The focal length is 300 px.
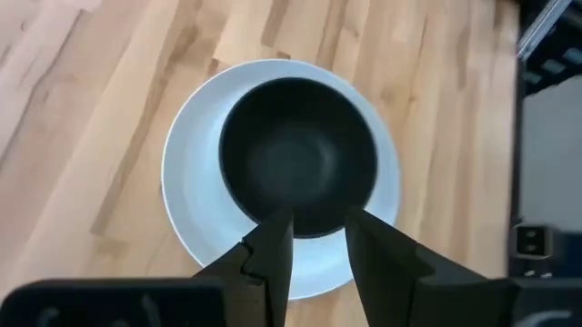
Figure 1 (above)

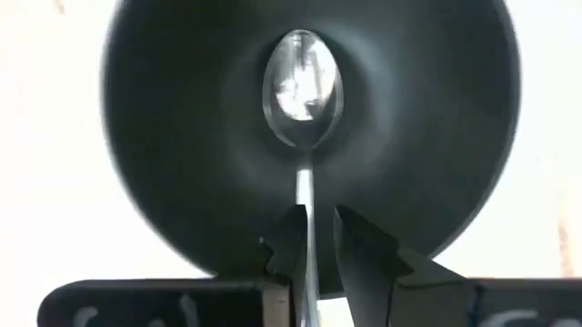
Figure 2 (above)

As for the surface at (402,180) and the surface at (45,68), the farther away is the surface at (45,68).
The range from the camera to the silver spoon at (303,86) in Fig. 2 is 143 mm.
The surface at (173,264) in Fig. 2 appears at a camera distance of 210 mm.
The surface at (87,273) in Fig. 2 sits 215 mm from the camera.
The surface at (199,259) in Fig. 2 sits 124 mm from the camera.
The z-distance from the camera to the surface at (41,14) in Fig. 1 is 300 mm.
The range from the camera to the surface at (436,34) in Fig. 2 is 111 mm.
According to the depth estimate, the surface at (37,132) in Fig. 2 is 181 mm from the camera.
